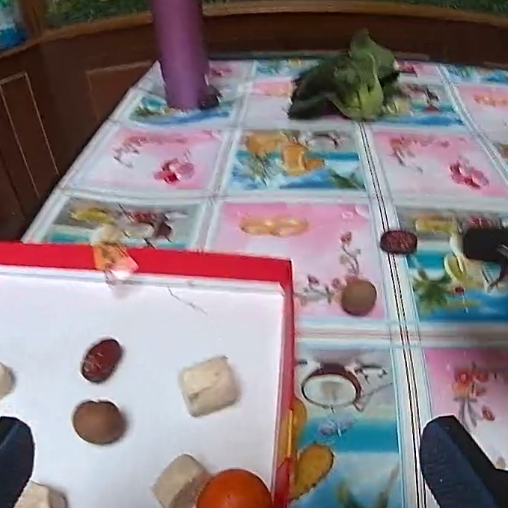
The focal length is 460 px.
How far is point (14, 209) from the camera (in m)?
1.534
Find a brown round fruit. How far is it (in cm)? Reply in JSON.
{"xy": [97, 421], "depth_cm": 21.7}
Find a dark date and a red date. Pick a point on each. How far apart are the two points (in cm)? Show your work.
Dark date: at (399, 242), depth: about 31.9 cm
Red date: at (101, 359), depth: about 25.4 cm
Gap in the image plane: about 21.1 cm
Depth gap = 31.9 - 25.4 = 6.5 cm
Distance = sqrt(gap in the image plane^2 + depth gap^2) = sqrt(21.1^2 + 6.5^2) = 22.1 cm
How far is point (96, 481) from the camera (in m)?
0.213
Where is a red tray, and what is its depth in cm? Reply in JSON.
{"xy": [283, 397], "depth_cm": 23.6}
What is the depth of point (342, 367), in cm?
26.2
